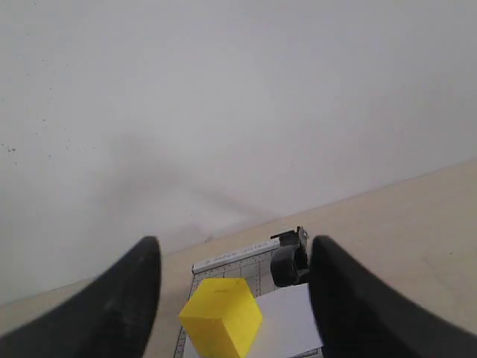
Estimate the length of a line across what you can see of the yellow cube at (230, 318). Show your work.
True size ≈ 9.7 cm
Edges: (179, 318), (261, 318)
Size in the image = 261 − 179 = 82 px
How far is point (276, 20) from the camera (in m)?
0.584
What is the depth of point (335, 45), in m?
0.591
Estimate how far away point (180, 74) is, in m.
0.627
